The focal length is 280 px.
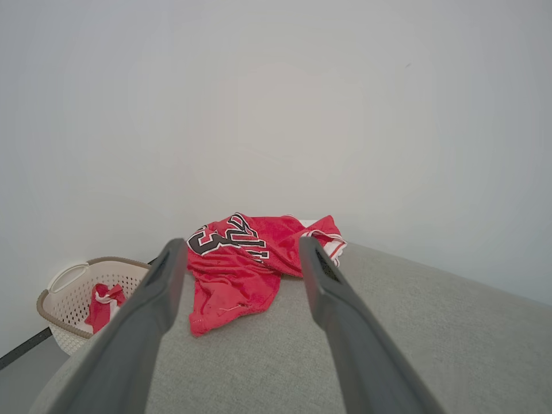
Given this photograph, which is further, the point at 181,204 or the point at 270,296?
the point at 181,204

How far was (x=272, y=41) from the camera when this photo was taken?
623mm

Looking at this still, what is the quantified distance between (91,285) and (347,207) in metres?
0.683

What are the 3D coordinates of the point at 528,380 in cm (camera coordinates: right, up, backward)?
(24.5, -16.9, -28.8)

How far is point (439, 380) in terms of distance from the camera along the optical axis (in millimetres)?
279

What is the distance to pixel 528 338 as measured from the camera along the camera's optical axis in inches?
13.38

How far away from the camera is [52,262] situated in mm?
621

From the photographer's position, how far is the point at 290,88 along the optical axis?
0.647m

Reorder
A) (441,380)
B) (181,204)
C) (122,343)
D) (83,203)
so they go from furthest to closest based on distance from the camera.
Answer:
(181,204), (83,203), (441,380), (122,343)

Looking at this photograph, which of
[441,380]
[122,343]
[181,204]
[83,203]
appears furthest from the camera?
[181,204]

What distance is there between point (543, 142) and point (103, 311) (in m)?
1.014

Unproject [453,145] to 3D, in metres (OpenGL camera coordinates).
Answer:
(0.353, 0.123, -0.593)

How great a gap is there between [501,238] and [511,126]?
23.0 cm

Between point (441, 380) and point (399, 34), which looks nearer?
point (441, 380)

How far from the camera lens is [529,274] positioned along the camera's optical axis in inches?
24.82

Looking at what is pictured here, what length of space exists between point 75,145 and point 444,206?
833 millimetres

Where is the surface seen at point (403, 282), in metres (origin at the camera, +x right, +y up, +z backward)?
(0.174, -0.104, -0.409)

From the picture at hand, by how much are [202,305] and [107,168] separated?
21.56 inches

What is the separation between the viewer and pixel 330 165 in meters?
0.681

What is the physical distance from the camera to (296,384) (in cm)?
26.0

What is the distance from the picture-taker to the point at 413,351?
0.997 feet

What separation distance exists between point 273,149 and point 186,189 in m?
0.308
